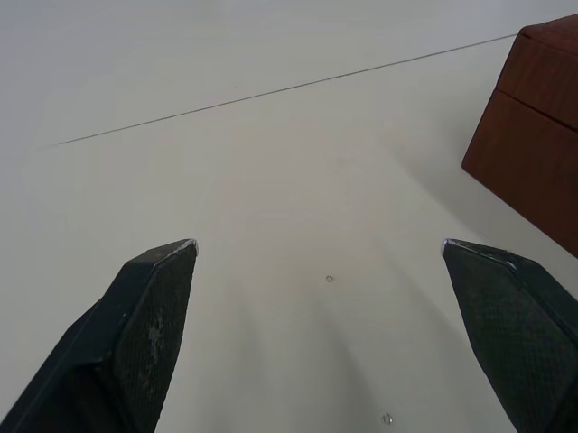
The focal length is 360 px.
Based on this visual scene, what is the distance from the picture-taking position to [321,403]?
124mm

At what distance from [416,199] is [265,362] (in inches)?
4.66

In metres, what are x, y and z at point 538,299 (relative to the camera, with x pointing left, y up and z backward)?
(-0.045, -0.015, -0.063)

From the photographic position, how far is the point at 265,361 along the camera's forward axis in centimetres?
13.3

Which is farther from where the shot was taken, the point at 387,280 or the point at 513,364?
the point at 387,280

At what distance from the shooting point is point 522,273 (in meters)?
0.07

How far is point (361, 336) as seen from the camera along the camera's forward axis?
0.14 metres

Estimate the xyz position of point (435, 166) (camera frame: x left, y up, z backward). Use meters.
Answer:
(-0.088, 0.029, -0.213)

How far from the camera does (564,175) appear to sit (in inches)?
6.20

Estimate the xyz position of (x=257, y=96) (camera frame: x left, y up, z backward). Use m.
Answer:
(0.024, 0.091, -0.272)

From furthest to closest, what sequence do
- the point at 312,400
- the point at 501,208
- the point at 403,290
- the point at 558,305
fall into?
the point at 501,208, the point at 403,290, the point at 312,400, the point at 558,305

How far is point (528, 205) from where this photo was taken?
0.18 m

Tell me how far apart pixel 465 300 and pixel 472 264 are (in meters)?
0.01

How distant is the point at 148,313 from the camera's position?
0.07 m

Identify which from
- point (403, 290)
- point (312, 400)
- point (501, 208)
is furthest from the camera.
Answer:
point (501, 208)

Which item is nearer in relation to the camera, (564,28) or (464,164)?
(564,28)

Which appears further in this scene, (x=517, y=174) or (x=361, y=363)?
(x=517, y=174)

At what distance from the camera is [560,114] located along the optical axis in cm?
15.2

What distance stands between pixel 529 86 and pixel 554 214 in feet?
0.20

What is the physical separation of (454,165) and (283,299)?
0.14 m

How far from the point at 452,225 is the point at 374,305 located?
66 mm

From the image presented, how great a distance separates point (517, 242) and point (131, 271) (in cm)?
17.6

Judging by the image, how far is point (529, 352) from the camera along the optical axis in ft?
0.21
